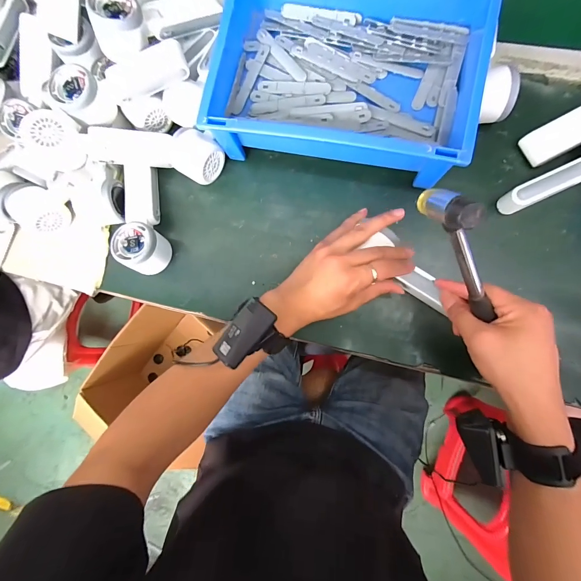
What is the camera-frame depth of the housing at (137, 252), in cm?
40.4
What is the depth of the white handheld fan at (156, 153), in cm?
41.3
